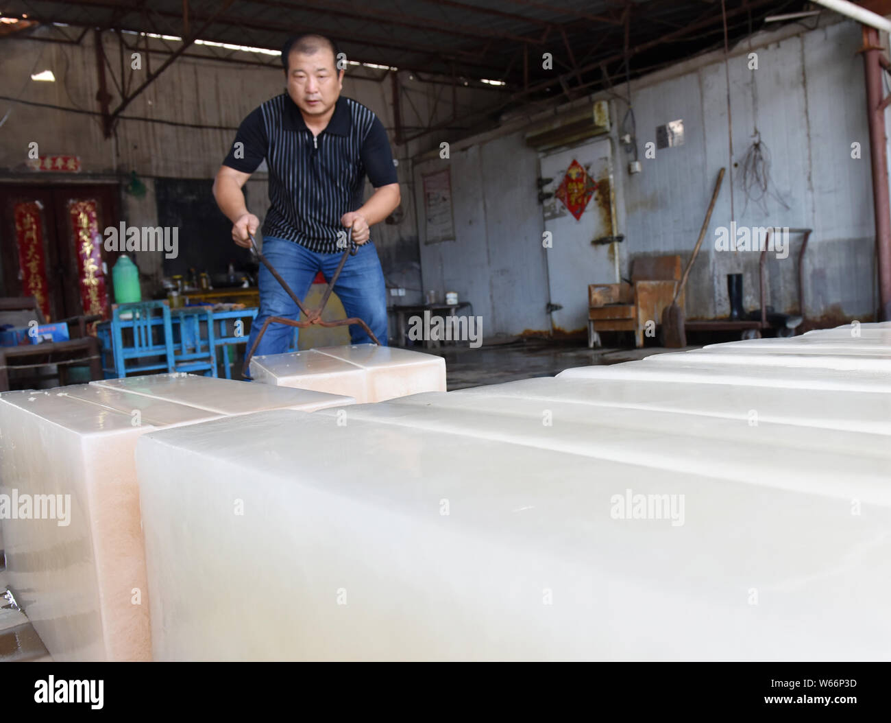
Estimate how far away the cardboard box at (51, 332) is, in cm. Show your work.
Edge pixels: (28, 335), (68, 331)
True size ~ 23.1 cm
Apparent size = sqrt((68 - 28)**2 + (335 - 331)**2) = 40 px
Focal length ~ 710 px
Distance = focal length * true size / apparent size = 710 * 23.1 / 40 = 410.0 cm
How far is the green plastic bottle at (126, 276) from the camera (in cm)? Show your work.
Edge pixels: (123, 254), (128, 303)
True size ~ 38.8 cm
Apparent size = sqrt((128 - 123)**2 + (303 - 254)**2) = 49 px
Distance = focal length * true size / apparent size = 710 * 38.8 / 49 = 562.2 cm
